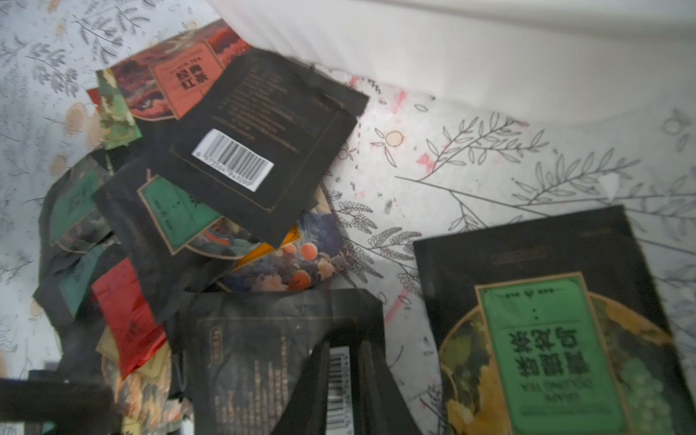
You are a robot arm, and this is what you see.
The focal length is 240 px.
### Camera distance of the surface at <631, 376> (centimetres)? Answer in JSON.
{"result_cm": 8.3}

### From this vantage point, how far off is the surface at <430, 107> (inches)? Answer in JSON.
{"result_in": 4.8}

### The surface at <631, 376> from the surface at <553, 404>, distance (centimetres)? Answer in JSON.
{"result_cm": 2.6}

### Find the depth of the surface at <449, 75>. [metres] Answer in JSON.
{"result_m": 0.092}

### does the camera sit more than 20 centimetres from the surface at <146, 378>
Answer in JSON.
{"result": false}

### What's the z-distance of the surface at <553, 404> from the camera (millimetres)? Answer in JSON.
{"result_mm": 87}

